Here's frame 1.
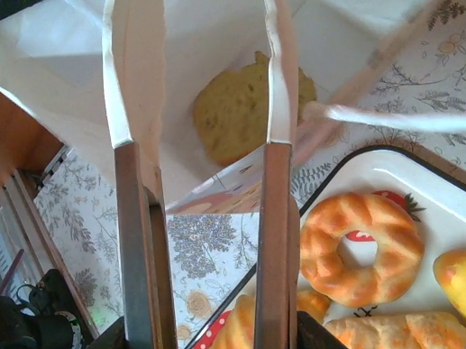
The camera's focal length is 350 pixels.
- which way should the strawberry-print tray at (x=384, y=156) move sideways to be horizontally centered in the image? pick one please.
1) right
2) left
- 2)
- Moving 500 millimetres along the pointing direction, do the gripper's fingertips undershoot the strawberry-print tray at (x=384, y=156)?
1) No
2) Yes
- 1)
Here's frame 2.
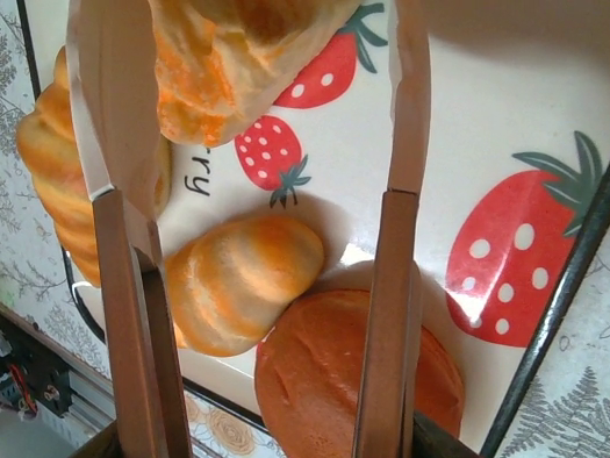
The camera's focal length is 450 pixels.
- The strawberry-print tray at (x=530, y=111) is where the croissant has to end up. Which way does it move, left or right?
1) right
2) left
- 1)
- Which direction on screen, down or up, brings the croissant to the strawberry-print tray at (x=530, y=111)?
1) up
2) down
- 1)
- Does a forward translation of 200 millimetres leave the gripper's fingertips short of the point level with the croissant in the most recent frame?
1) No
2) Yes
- 1)
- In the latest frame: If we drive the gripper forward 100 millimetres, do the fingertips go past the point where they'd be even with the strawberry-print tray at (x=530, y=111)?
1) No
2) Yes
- 2)
